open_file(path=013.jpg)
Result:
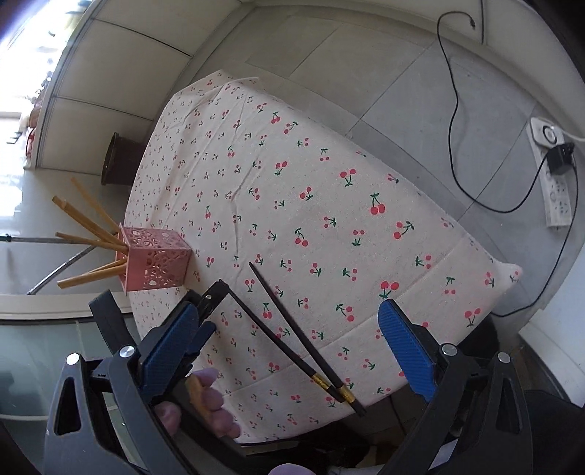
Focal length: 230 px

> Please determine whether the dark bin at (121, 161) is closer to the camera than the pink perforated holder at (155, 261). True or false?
false
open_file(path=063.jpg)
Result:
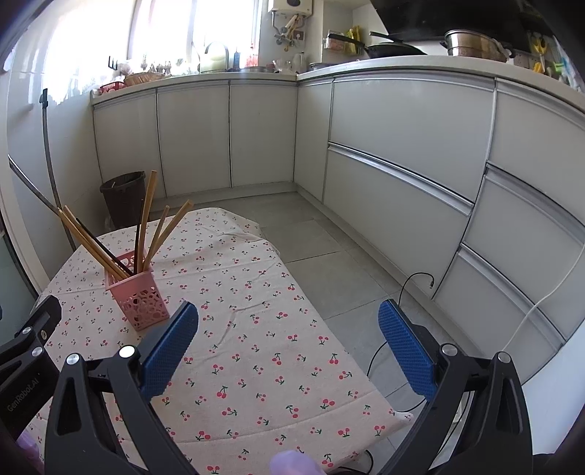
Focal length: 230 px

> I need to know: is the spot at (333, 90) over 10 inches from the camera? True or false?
true
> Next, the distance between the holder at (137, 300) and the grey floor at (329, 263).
Looks like 29 inches.
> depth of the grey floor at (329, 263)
Maybe 35 inches.
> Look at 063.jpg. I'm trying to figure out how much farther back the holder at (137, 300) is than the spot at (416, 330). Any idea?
The holder at (137, 300) is 7 inches farther back.
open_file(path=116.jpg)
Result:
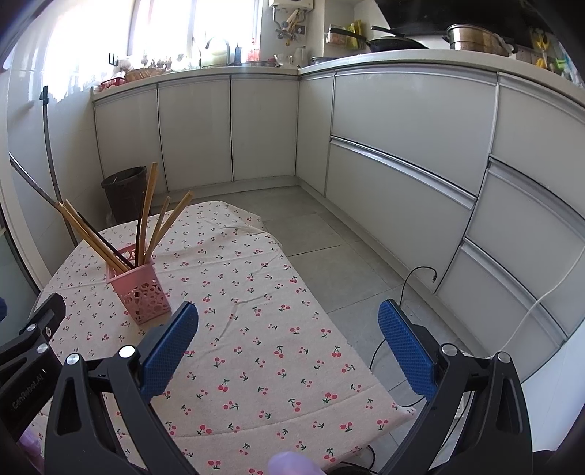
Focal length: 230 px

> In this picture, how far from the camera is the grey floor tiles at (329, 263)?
The grey floor tiles at (329, 263) sits about 33 inches away.
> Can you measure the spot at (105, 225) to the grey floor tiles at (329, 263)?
Best guess: 46 inches.
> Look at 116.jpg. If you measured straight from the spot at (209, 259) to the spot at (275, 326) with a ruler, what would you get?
Best guess: 8 inches.
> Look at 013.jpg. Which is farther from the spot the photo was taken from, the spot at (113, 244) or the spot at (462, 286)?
The spot at (113, 244).
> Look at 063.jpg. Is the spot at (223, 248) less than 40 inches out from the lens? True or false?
true
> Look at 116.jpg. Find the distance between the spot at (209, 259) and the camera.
Roughly 17 inches from the viewpoint.
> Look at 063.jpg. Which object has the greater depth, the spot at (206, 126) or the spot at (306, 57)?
The spot at (306, 57), I'd say.
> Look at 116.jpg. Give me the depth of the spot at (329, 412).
It's 8 inches away.
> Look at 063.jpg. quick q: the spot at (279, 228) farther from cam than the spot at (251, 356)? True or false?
true
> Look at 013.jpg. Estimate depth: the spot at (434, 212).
It's 6 inches away.
